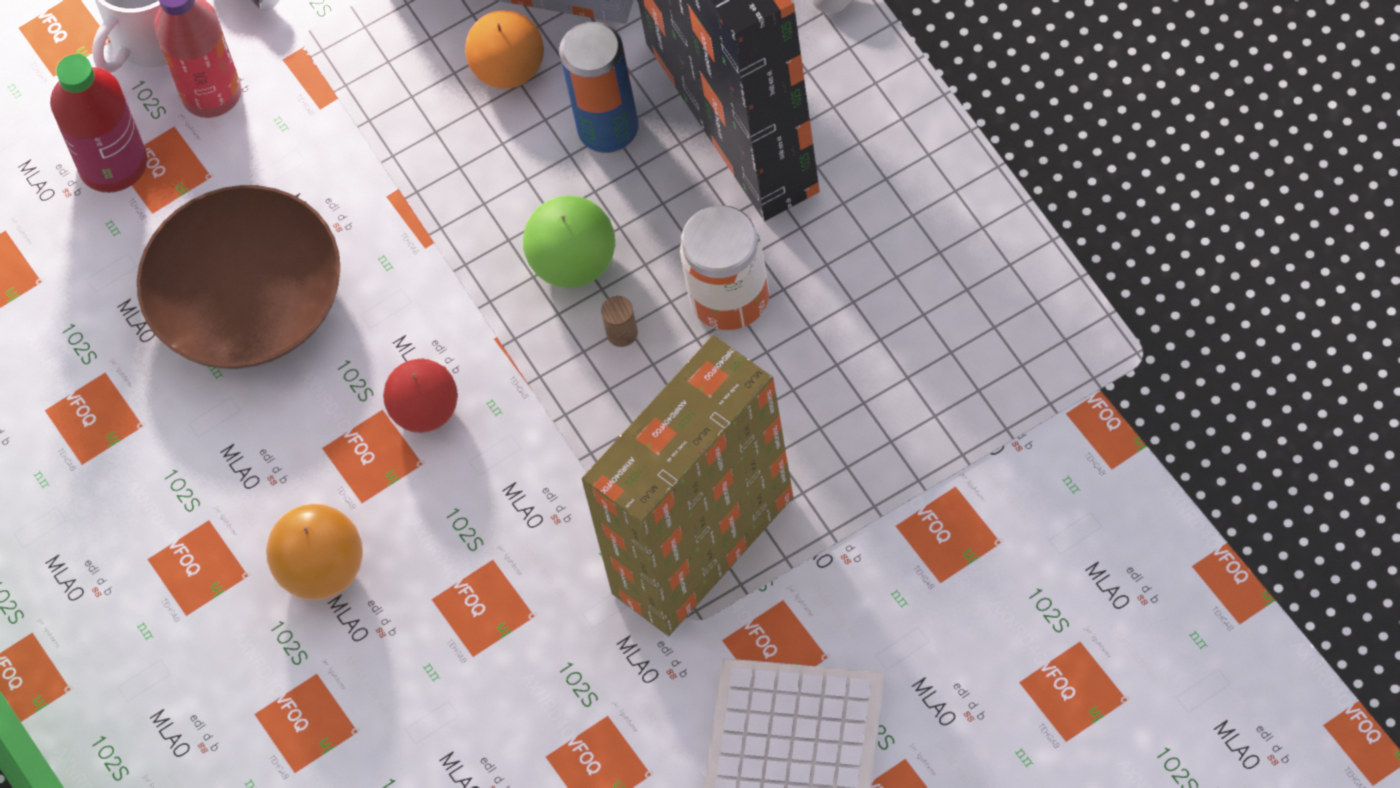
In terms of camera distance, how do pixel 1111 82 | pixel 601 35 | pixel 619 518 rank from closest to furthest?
pixel 619 518 → pixel 601 35 → pixel 1111 82

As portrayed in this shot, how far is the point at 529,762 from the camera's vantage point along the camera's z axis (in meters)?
3.523

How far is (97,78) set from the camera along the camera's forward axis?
12.117 feet

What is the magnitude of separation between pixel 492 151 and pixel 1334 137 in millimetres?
1320

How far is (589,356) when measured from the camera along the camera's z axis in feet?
12.079

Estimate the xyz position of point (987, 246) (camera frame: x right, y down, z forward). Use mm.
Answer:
(240, -123, 3695)

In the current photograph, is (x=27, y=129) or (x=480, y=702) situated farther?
(x=27, y=129)

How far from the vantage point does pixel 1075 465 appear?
3.597 m

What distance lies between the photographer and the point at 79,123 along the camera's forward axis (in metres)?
3.699

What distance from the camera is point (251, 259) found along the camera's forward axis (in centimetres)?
375.0

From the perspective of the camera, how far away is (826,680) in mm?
3513

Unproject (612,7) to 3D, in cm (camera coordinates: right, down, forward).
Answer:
(-7.5, -33.2, 380.5)

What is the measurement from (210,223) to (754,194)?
1.518 feet

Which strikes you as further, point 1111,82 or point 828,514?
point 1111,82

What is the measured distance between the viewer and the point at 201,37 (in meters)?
3.720

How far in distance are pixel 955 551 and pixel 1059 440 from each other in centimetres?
13.0

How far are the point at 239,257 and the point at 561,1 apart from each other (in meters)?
0.357
